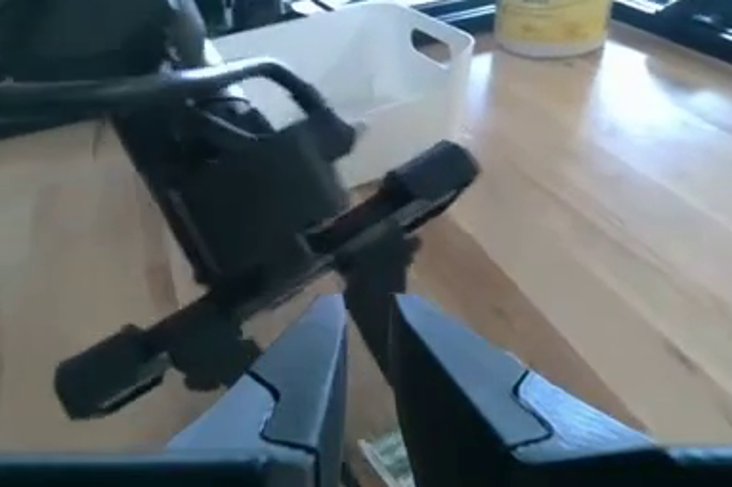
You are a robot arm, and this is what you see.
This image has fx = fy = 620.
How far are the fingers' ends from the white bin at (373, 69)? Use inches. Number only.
17.5
